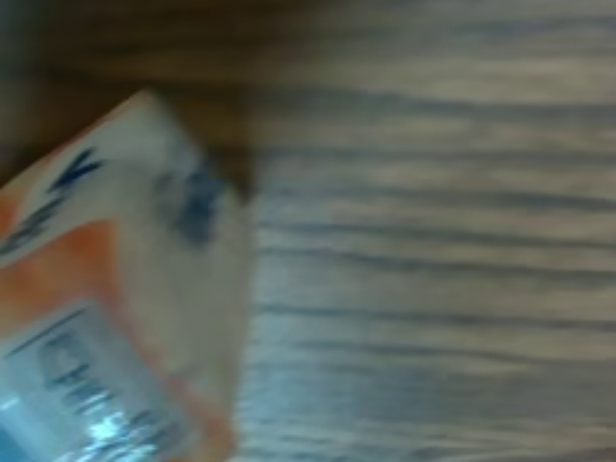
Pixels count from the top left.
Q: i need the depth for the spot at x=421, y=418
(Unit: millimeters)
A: Depth: 146 millimeters.
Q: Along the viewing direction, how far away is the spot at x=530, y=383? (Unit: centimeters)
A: Maybe 14.4 centimeters.
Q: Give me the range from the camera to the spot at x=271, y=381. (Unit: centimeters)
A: Maybe 13.9 centimeters.
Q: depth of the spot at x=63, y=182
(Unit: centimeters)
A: 10.2 centimeters from the camera.
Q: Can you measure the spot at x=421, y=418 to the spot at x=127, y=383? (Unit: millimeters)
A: Around 70 millimeters, point to point.
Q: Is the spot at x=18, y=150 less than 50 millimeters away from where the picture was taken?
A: No.
